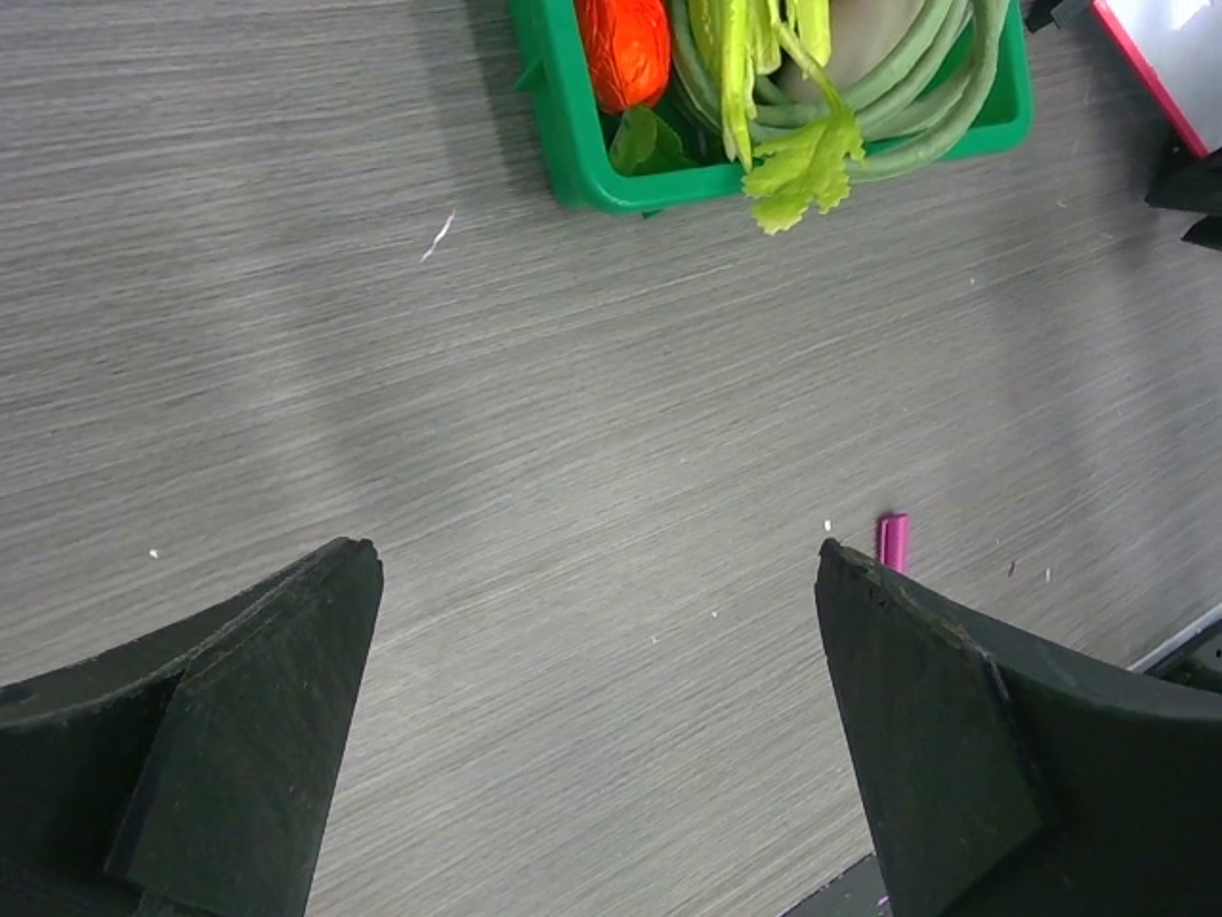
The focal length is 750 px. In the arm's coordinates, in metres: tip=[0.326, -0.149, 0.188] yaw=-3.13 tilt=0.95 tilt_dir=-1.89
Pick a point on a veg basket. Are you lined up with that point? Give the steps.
Veg basket: at (583, 176)
Where the gripper would land, going straight down: (426, 507)
Error right in the picture ≈ 0.043 m
Error up in the picture ≈ 0.120 m
Picture right, in the arm's axes = (cos(yaw), sin(yaw)) = (cos(-3.13), sin(-3.13)) = (-1.000, -0.012)
Picture up, in the arm's axes = (-sin(yaw), cos(yaw)) = (0.012, -1.000)
Move = error right · picture right + error up · picture up = 0.043 · (-1.000, -0.012) + 0.120 · (0.012, -1.000) = (-0.042, -0.121) m
Target = tip + move = (0.326, -0.149) + (-0.042, -0.121) = (0.284, -0.270) m
Distance to move = √((-0.042)² + (-0.121)²) = 0.128 m
Lined up (within 0.02 m)? 0.128 ≥ 0.02, so no
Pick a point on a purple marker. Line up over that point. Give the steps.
Purple marker: at (892, 526)
Where the gripper would land, going straight down: (426, 507)
Error right in the picture ≈ 0.248 m
Error up in the picture ≈ -0.017 m
Picture right, in the arm's axes = (cos(yaw), sin(yaw)) = (cos(-3.13), sin(-3.13)) = (-1.000, -0.012)
Picture up, in the arm's axes = (-sin(yaw), cos(yaw)) = (0.012, -1.000)
Move = error right · picture right + error up · picture up = 0.248 · (-1.000, -0.012) + (-0.017) · (0.012, -1.000) = (-0.248, 0.014) m
Target = tip + move = (0.326, -0.149) + (-0.248, 0.014) = (0.078, -0.135) m
Distance to move = √((-0.248)² + 0.014²) = 0.248 m
Lined up before the move (within 0.02 m)? 0.248 ≥ 0.02, so no
